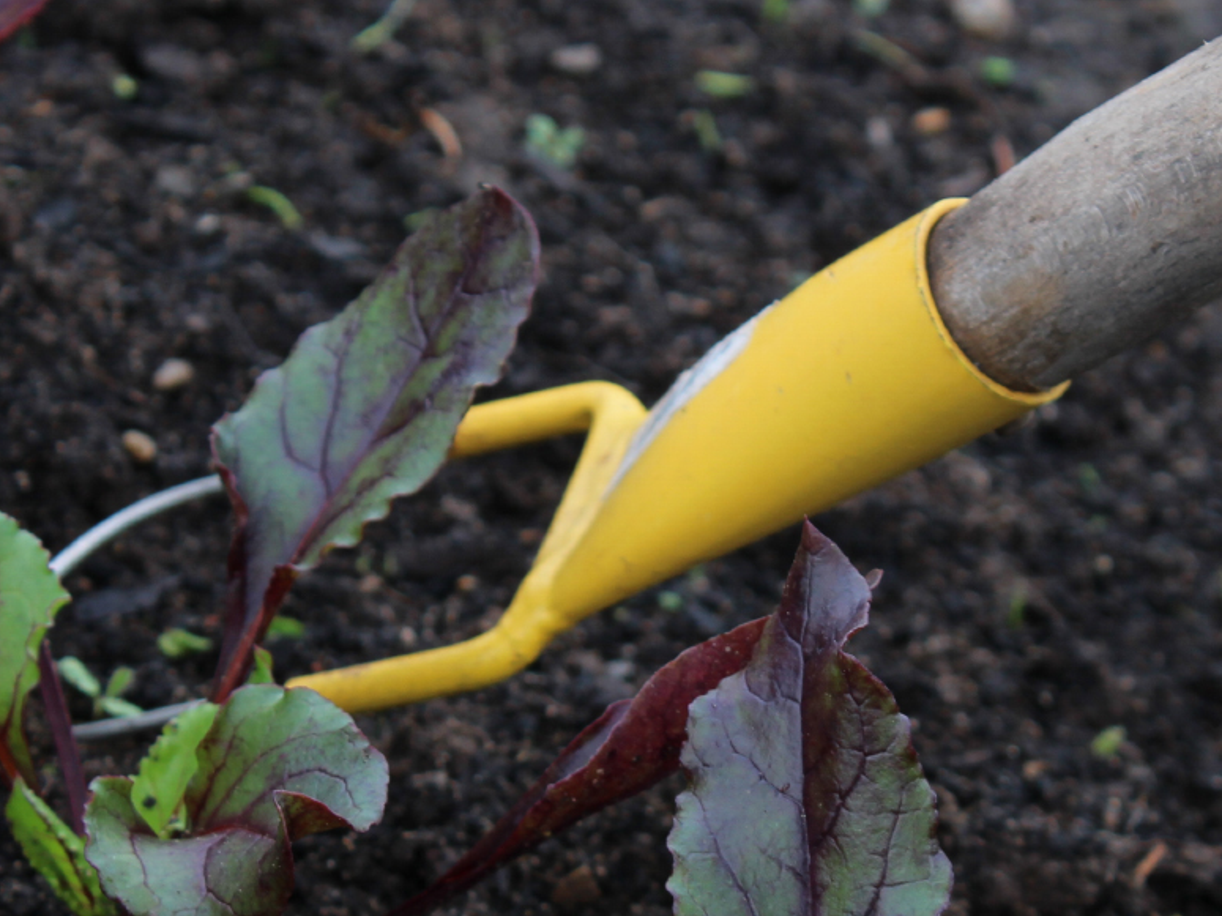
Q1. The green leaf at (366, 405), length end to end in m? Number only.
A1. 0.099

Q2. Determine the physical width of the green leaf at (366, 405). [m] Number only.
A2. 0.032

Q3. How wide is the leaf stem at (62, 737), so I know how far to open the claw in m? Number only.
A3. 0.004

Q4. How far does the camera sit from the leaf stem at (62, 737) in m? Number only.
A4. 0.399

